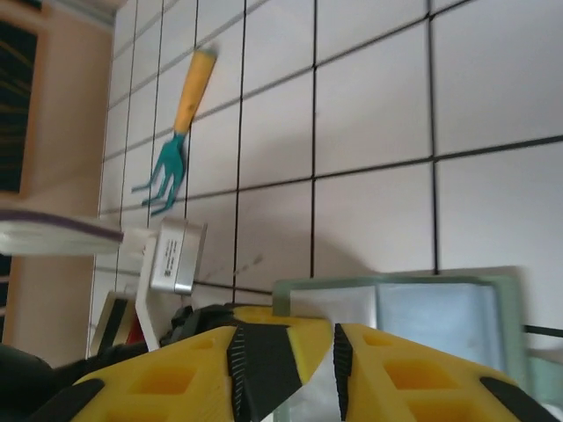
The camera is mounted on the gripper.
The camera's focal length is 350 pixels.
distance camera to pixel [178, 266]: 18.8 cm
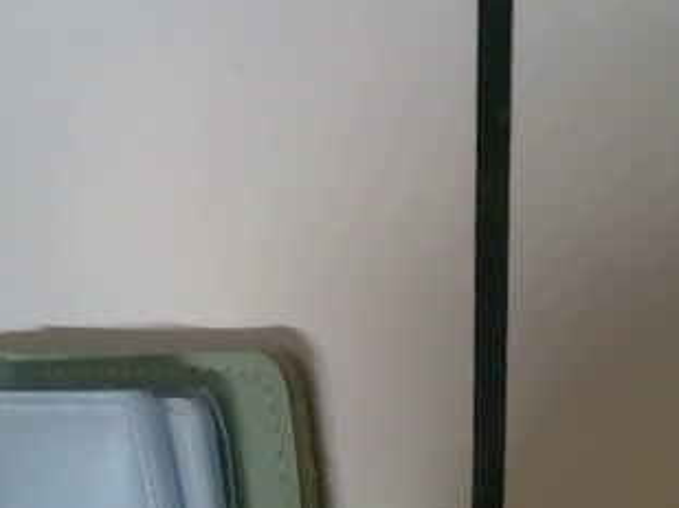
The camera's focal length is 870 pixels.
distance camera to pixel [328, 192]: 10.0 cm
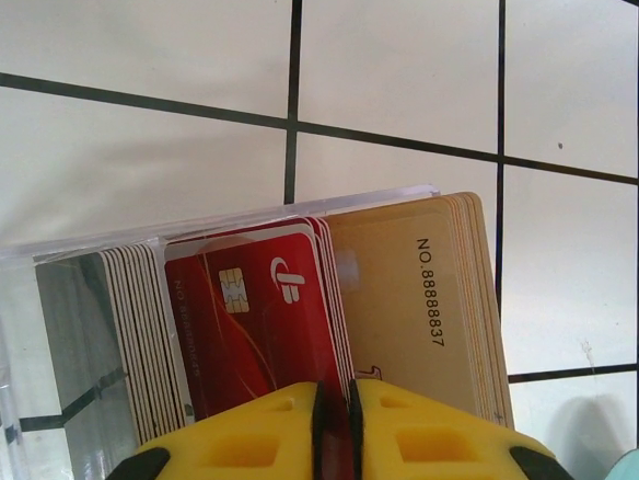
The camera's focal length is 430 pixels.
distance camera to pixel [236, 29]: 15.3 cm
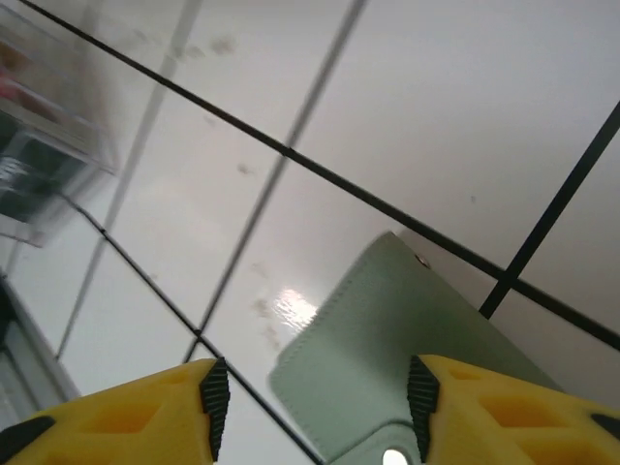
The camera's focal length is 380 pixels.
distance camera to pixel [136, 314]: 21.7 cm
